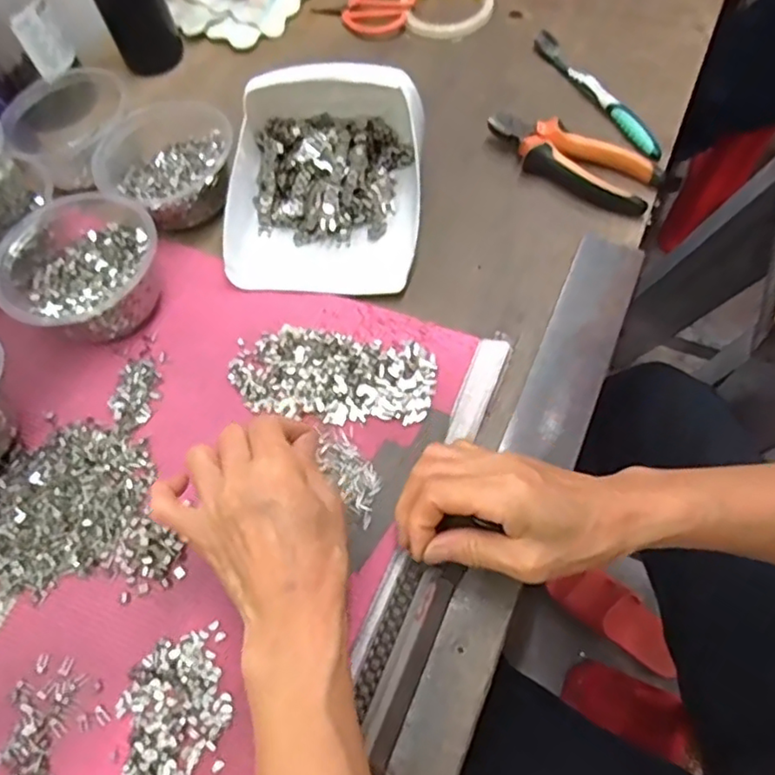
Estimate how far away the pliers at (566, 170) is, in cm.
52.0
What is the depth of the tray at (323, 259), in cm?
48.7
